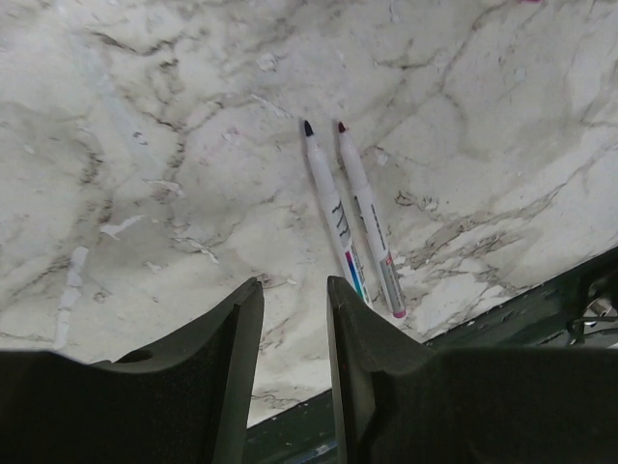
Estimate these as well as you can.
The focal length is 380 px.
Along the line the hand is pointing, how far ahead of the fingertips does the pen at 361,188 lie?
Answer:
About 6 cm
What left-right shift would put the TCP in line with the pen at 361,188?
Answer:
3 cm right
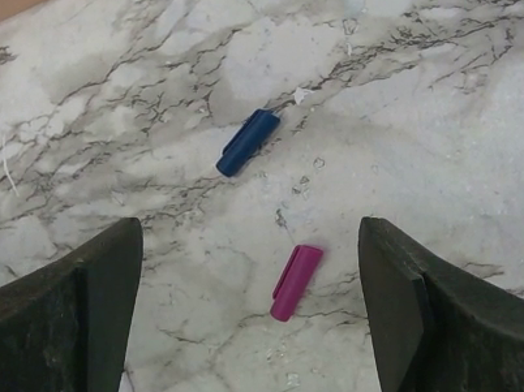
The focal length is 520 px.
Along the line the hand is pointing, how far ahead of the fingertips does the stubby blue pen cap at 263,123 lie?
Answer:
About 10 cm
What left-right shift would put the TCP in line with the magenta cap at 304,261?
Answer:
2 cm right
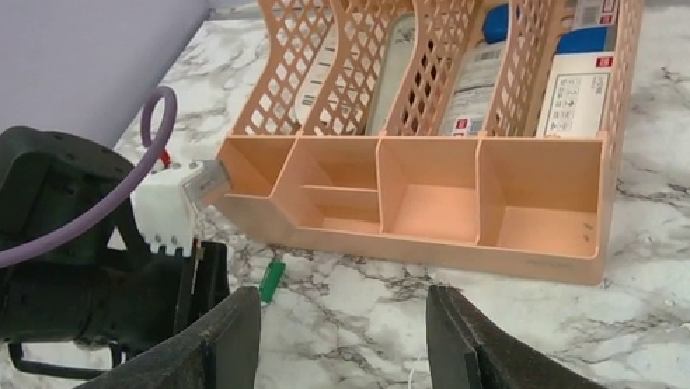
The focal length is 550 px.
Along the line the hand is pointing, how far ahead of the fingertips does the peach organizer at 508,201 lie?
Answer:
About 22 cm
What left-right shift would put the TCP in line with the peach organizer at 508,201?
Answer:
12 cm right
